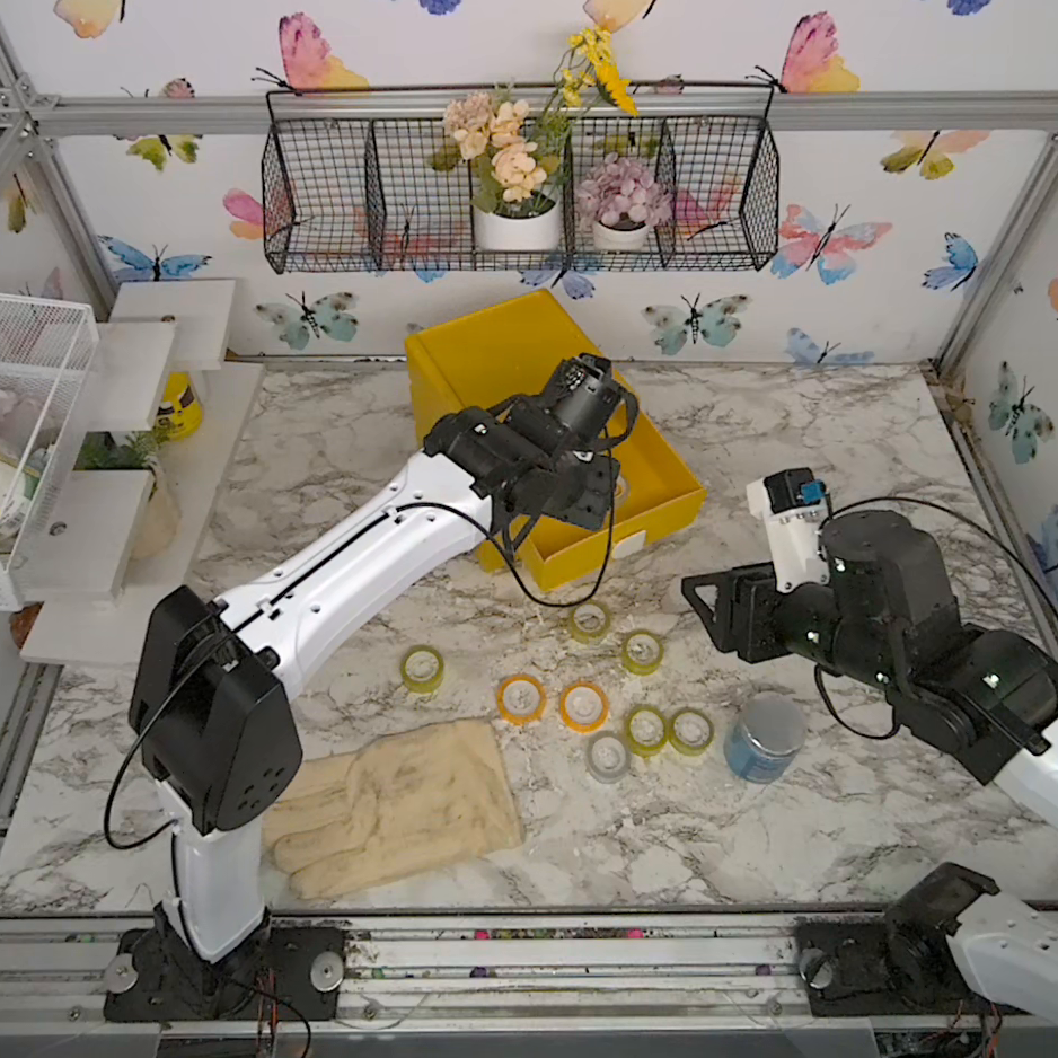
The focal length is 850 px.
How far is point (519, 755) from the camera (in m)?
0.881
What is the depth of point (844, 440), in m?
1.156
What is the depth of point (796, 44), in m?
0.926
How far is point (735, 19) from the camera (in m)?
0.909
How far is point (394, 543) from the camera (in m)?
0.525
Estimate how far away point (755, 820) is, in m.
0.841
